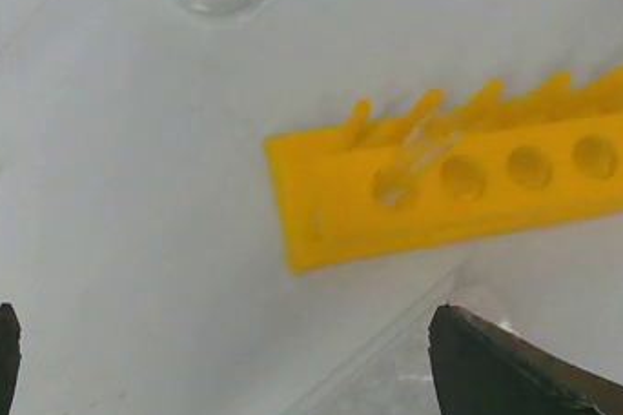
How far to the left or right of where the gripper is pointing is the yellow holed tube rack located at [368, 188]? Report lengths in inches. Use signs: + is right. +2.5
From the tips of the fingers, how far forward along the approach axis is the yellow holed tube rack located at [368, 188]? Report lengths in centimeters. 13.6
